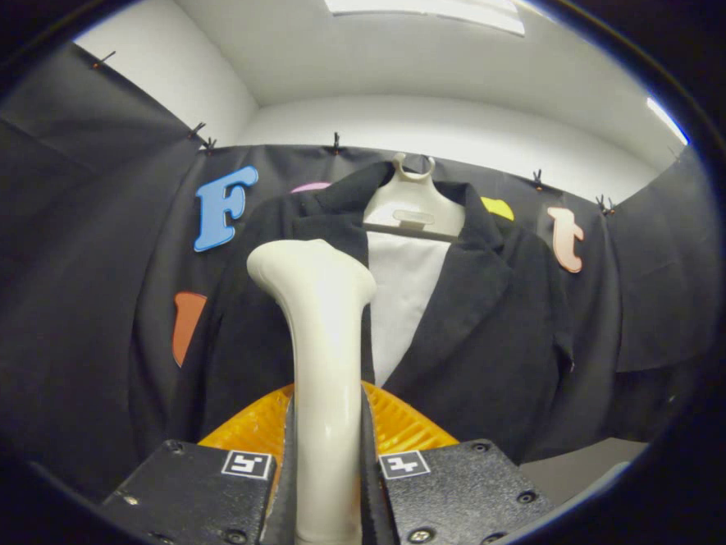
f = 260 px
1. How far does the camera sit from the surface at (x=398, y=366)? No need to be exact.
Depth: 8 in.
2. What's the distance to the dark jacket at (x=481, y=332) from the camera position? No need to be exact.
The dark jacket at (x=481, y=332) sits about 9 in away.
3. From the white garment steamer at (x=321, y=365), how far is the white panel at (x=404, y=299)? No need to be exact.
Just about 6 in.
4. Can you tell how much farther the camera is from the surface at (x=489, y=195) than from the white panel at (x=404, y=299)? No need to be exact.
Estimated 23 in.
5. Figure out whether the surface at (x=296, y=126) or the surface at (x=279, y=281) is nearer the camera.
The surface at (x=279, y=281) is closer.
6. quick check: the white garment steamer at (x=321, y=365) or the surface at (x=456, y=163) closer to cam?
The white garment steamer at (x=321, y=365) is closest.
7. What's the distance to the surface at (x=305, y=387) from the camera position? No need to be exact.
I'd say 4 in.
